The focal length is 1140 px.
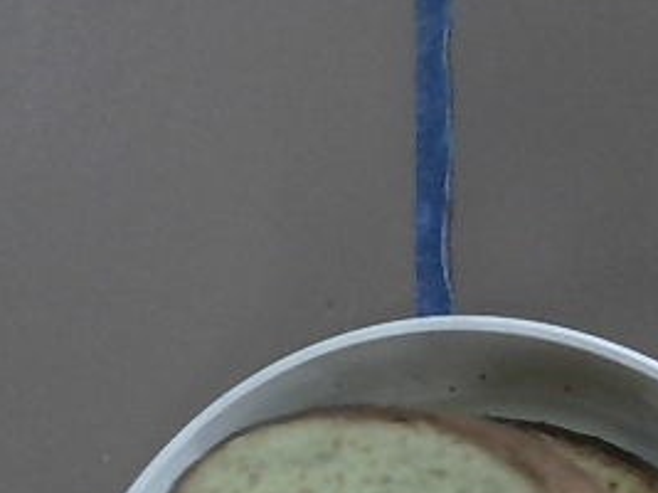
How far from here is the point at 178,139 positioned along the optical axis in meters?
0.314

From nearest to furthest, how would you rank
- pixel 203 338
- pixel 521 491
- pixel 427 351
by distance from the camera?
pixel 521 491 → pixel 427 351 → pixel 203 338

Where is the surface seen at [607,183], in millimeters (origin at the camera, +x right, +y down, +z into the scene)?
(61, -14, 245)

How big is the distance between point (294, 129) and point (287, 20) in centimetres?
3.0

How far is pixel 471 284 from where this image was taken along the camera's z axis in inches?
10.16

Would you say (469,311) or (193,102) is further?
(193,102)

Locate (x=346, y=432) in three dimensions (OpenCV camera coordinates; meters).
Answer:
(0.003, 0.031, 0.193)

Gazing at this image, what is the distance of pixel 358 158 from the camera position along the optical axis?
282mm

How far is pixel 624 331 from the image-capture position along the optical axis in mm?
236

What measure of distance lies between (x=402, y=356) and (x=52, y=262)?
0.133 m

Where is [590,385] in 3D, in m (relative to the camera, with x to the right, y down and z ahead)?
(0.050, 0.027, 0.217)

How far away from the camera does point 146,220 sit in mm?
315

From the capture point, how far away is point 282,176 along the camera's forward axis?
0.962 feet

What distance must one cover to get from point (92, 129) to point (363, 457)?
0.564 feet

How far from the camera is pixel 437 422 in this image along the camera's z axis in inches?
7.31

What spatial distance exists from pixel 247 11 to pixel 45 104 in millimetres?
71

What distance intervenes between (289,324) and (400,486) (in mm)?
102

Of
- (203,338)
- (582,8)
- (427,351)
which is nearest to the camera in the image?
(427,351)

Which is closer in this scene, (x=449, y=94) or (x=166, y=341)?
(x=449, y=94)

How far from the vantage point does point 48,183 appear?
0.337 meters

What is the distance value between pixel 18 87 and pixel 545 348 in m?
0.199

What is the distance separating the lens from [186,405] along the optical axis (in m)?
0.295

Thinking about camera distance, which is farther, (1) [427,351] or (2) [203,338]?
(2) [203,338]
